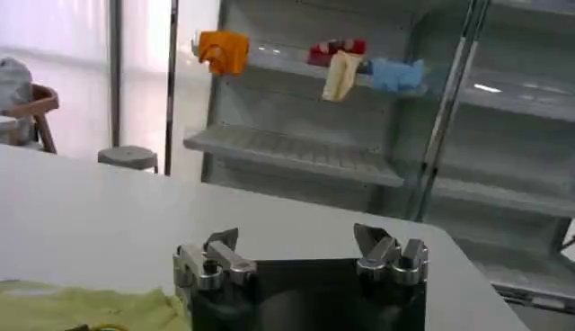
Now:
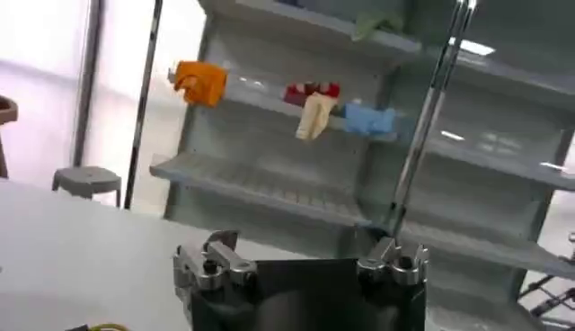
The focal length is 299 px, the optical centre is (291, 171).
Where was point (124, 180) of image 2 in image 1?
[161, 155]
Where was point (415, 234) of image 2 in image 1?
[449, 189]
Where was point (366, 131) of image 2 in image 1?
[394, 87]
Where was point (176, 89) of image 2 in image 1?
[201, 61]
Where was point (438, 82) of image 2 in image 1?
[470, 30]
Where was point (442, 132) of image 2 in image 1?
[476, 85]
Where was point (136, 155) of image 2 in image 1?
[170, 129]
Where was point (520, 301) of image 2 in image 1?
[563, 252]
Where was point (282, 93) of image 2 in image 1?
[305, 56]
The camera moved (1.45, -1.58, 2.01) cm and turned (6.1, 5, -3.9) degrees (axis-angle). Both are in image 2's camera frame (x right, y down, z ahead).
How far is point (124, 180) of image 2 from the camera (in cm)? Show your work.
Same point in image 1: (161, 155)
Lens distortion: small
With the camera's turn undone = (161, 155) rotated by (-6.1, -5, 3.9) degrees = (129, 177)
Disparity in x = 129 - 124 = 5 px, too small to triangulate
Depth by eye ~ 176.9 cm
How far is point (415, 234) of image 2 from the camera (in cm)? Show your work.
Same point in image 1: (449, 189)
Lens distortion: small
With the camera's turn undone = (449, 189) rotated by (-6.1, -5, 3.9) degrees = (416, 229)
Disparity in y = 229 - 234 = -5 px, too small to triangulate
Depth by eye ~ 118.4 cm
